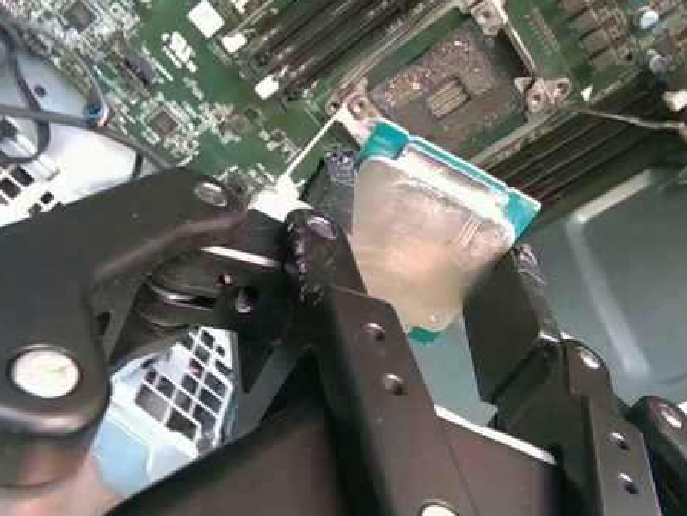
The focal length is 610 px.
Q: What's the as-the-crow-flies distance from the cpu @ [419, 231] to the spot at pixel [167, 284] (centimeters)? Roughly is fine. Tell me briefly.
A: roughly 6 cm
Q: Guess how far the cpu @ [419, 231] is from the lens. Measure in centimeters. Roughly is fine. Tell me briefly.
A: Roughly 14 cm.
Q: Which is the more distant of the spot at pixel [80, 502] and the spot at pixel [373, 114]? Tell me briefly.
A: Farther: the spot at pixel [373, 114]
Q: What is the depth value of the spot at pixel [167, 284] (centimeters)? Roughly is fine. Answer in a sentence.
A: The spot at pixel [167, 284] sits about 10 cm away.
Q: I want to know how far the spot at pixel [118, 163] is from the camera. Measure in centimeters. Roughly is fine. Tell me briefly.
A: Looks like 34 cm.
